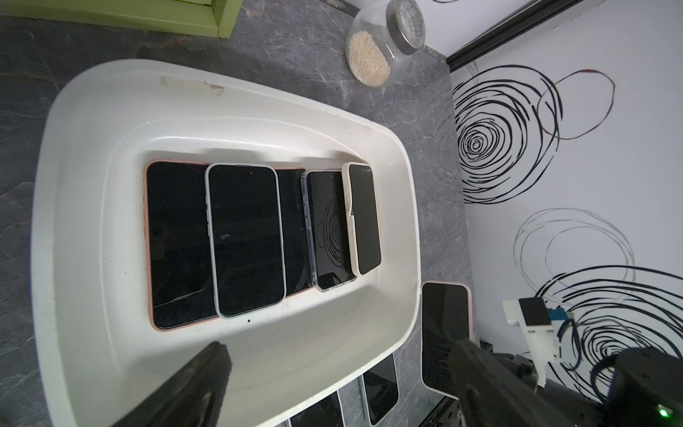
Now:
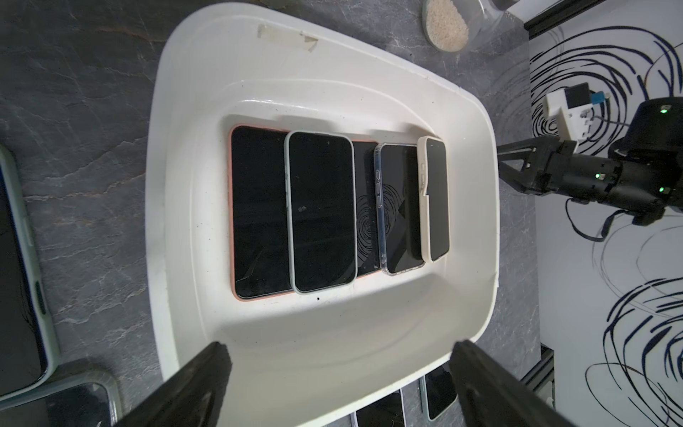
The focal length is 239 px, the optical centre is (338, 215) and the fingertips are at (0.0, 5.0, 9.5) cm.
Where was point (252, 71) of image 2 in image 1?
[163, 112]
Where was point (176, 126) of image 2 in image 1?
[73, 171]
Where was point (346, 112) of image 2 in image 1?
[272, 143]
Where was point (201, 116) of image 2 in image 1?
[108, 156]
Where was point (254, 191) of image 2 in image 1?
[172, 222]
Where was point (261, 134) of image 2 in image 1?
[179, 168]
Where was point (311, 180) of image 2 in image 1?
[234, 208]
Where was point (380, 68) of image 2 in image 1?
[292, 107]
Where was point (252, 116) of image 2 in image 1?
[172, 151]
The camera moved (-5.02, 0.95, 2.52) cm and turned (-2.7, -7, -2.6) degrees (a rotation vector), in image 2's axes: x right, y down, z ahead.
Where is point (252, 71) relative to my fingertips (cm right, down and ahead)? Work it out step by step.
Same point in image 1: (163, 112)
Lens distortion: small
Corrected for the turn = (163, 112) rotated by (2.7, 7, 2.6) degrees = (206, 100)
Disparity in x = 206 - 252 = -46 px
Pixels from centre = 206 - 338 = -132 px
Depth = (focal length × move right - pixels from centre × move ahead) / disparity = (239 × (-5.02) - (-132) × 2.52) / (-46) = (-1199.78 - (-332.64)) / (-46) = -867.14 / (-46) = 18.9 cm
Right of the camera ≈ -6.8 cm
Down from the camera ≈ -10.8 cm
From the fingertips = (right, down, depth) - fingertips = (-6.8, -10.8, 18.9) - (0.0, 5.0, 9.5) = (-6.8, -15.8, 9.4) cm
Would closing now pinch that exact spot? no
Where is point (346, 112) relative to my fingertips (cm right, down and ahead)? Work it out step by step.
Same point in image 1: (272, 143)
Lens distortion: small
Corrected for the turn = (272, 143) rotated by (2.7, 7, 2.6) degrees = (305, 130)
Disparity in x = 305 - 346 = -41 px
Pixels from centre = 305 - 338 = -33 px
Depth = (focal length × move right - pixels from centre × move ahead) / disparity = (239 × (-5.02) - (-33) × 2.52) / (-41) = (-1199.78 - (-83.16)) / (-41) = -1116.62 / (-41) = 27.2 cm
Right of the camera ≈ 0.8 cm
Down from the camera ≈ -11.0 cm
From the fingertips = (right, down, depth) - fingertips = (0.8, -11.0, 27.2) - (0.0, 5.0, 9.5) = (0.8, -16.0, 17.7) cm
Would closing now pinch that exact spot? no
